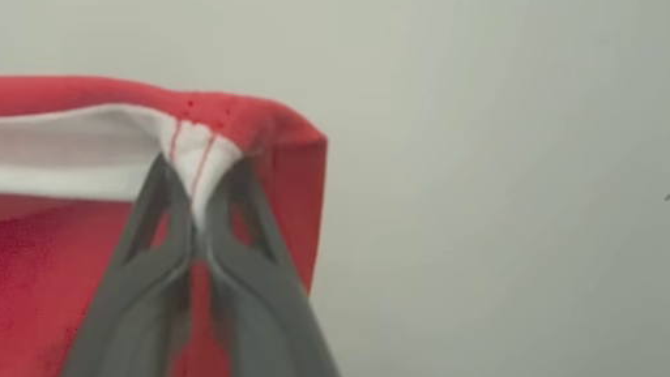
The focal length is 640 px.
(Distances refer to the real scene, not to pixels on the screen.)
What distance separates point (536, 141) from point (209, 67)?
0.932ft

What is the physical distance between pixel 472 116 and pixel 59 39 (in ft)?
1.245

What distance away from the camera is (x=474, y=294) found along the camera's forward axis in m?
0.609

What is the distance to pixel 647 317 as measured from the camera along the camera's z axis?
0.602 meters

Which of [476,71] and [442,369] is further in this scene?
[442,369]

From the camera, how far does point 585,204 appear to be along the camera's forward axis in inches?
22.57

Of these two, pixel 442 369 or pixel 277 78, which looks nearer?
pixel 277 78

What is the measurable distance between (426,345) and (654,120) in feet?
0.898

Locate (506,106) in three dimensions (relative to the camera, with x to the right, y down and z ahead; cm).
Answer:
(13.8, -6.9, 55.1)

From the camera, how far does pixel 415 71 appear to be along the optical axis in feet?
1.797

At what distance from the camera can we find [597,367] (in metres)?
0.621

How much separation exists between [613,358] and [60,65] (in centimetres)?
57.0

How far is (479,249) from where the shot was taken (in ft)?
1.951

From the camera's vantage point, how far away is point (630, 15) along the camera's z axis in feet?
1.703

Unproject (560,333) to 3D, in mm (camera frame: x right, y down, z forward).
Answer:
(196, 127, 614)

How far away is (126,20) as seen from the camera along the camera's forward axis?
55.3 cm

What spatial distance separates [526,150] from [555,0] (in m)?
0.122

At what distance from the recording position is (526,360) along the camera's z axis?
0.625 meters

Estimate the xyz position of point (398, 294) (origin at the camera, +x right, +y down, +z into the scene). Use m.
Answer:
(0.057, 0.097, 0.616)

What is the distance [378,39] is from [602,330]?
0.323 m
